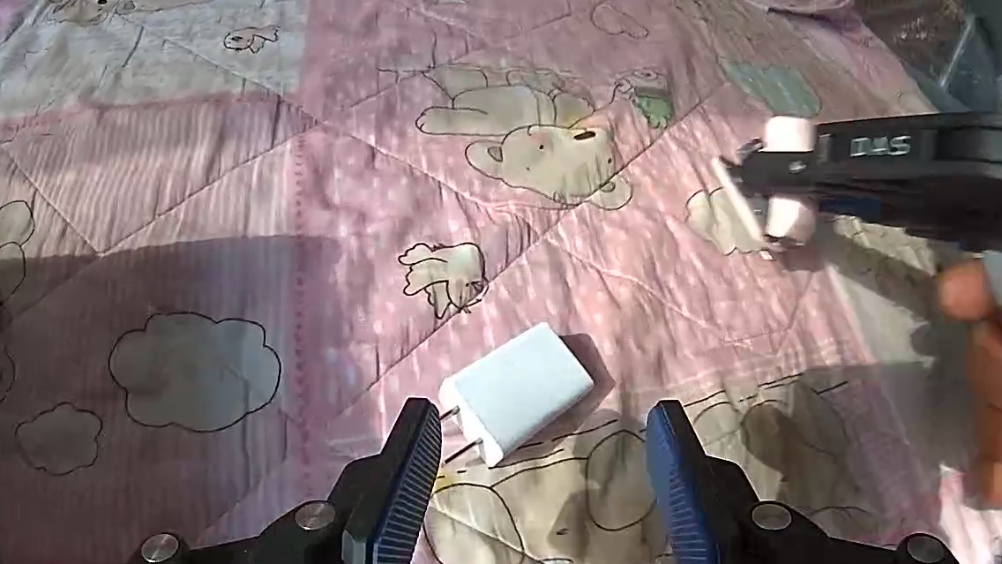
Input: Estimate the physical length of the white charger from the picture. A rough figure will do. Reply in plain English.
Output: In real life, the white charger is about 5 centimetres long.
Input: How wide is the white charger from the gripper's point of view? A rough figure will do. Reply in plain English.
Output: The breadth of the white charger is about 3 centimetres.
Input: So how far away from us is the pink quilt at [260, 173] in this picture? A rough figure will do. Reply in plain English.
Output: The pink quilt lies at roughly 21 centimetres from the camera.
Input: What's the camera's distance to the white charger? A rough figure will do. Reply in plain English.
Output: The distance between the camera and the white charger comes out to 17 centimetres.
